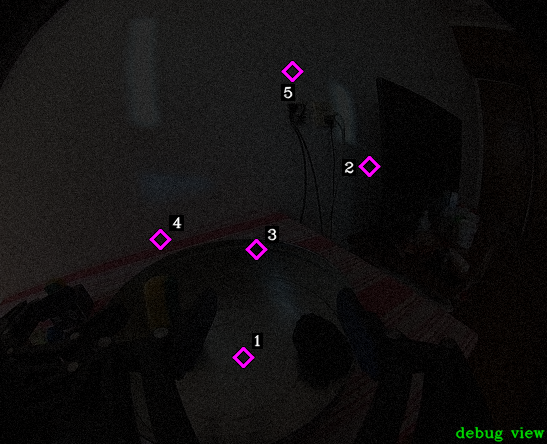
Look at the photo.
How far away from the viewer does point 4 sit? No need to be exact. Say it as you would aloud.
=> nineteen inches
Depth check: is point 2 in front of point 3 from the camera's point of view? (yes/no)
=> no
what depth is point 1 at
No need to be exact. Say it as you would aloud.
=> seven inches
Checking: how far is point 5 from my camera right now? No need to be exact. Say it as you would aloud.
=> nineteen inches
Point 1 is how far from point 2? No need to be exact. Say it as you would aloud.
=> thirty-one inches
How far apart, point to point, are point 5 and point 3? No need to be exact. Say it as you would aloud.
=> twenty-one inches
